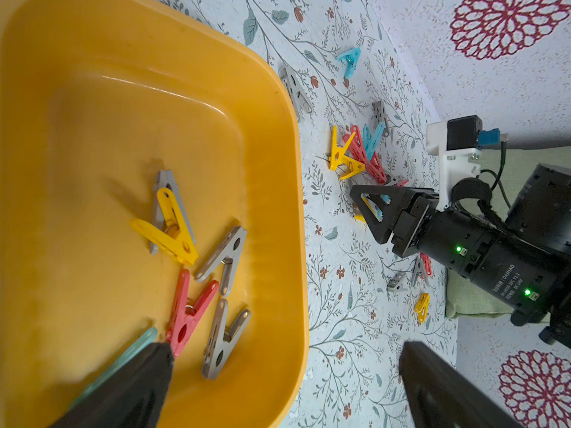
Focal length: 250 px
What depth does the camera see the spot at pixel (220, 60) at?
[A] 172 mm
[B] 103 mm
[C] 286 mm
Answer:
A
which one is more distant the spot at pixel (286, 376) or the spot at pixel (509, 97)
[A] the spot at pixel (286, 376)
[B] the spot at pixel (509, 97)
Answer:
B
Order the spot at pixel (226, 172) and the spot at pixel (173, 107) by distance to the camera: which is closest?
[A] the spot at pixel (226, 172)
[B] the spot at pixel (173, 107)
Answer:
B
Looking at this photo, what's the depth of the spot at pixel (201, 348)?
[A] 201 mm
[B] 354 mm
Answer:
A
Quick one: depth of the spot at pixel (177, 73)?
[A] 178 mm
[B] 101 mm
Answer:
A
Using depth, how far is the spot at pixel (201, 348) from the spot at pixel (220, 60)?
[A] 334 mm
[B] 202 mm
Answer:
B
